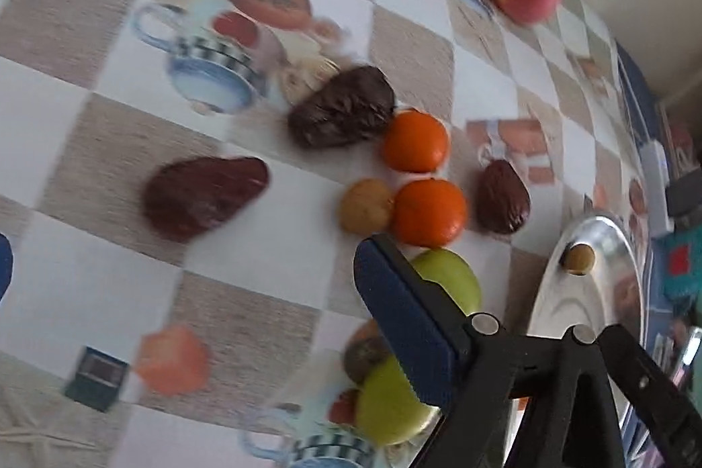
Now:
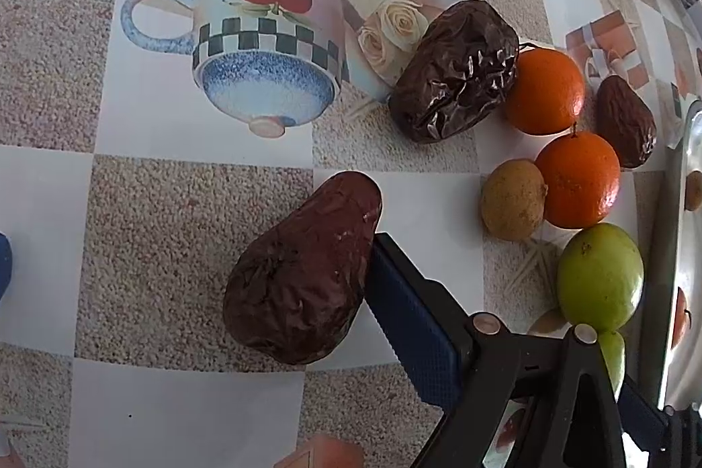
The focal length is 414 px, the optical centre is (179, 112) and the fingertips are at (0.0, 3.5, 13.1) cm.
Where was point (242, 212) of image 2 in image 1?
[170, 151]
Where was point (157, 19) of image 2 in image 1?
[155, 25]
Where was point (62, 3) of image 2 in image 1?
out of view
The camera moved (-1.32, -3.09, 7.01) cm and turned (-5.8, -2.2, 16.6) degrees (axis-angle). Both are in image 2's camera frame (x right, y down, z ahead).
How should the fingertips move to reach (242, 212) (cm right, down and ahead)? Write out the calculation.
Same point in image 1: (170, 151)
Lens distortion: small
Without the rotation = (170, 151) rotated by (5.8, 2.2, -16.6) degrees = (191, 108)
Shift in y = 108 - 212 = -104 px
Pixels from centre = 108 - 112 = -4 px
Depth = (focal length * move down - pixels from centre * move ahead) / shift = (414 * (-3.09) - (-4) * 7.01) / (-104) = (-1279.26 - (-28.04)) / (-104) = -1251.22 / (-104) = 12.0 cm
Right of the camera = (x - centre x) * depth / focal length = (242 - 179) * 12.0 / 414 = 1.8 cm
Down from the camera = (y - centre y) * depth / focal length = (212 - 112) * 12.0 / 414 = 2.9 cm
Offset = (right, down, depth) - fingertips = (1.8, 2.9, 12.0) - (0.0, 3.5, 13.1) = (1.8, -0.6, -1.1) cm
Would closing now pinch that exact spot? yes
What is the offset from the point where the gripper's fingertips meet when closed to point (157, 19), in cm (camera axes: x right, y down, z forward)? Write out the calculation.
Same point in image 1: (155, 25)
Lens distortion: small
Without the rotation = (155, 25) rotated by (5.8, 2.2, -16.6) degrees = (140, -10)
Shift in y = -10 - 19 = -29 px
Pixels from centre = -10 - 112 = -122 px
Depth = (focal length * move down - pixels from centre * move ahead) / shift = (414 * (-3.09) - (-122) * 7.01) / (-29) = (-1279.26 - (-855.22)) / (-29) = -424.04 / (-29) = 14.6 cm
Right of the camera = (x - centre x) * depth / focal length = (157 - 179) * 14.6 / 414 = -0.8 cm
Down from the camera = (y - centre y) * depth / focal length = (19 - 112) * 14.6 / 414 = -3.3 cm
Offset = (right, down, depth) - fingertips = (-0.8, -3.3, 14.6) - (0.0, 3.5, 13.1) = (-0.8, -6.8, 1.5) cm
Would closing now pinch that exact spot? no
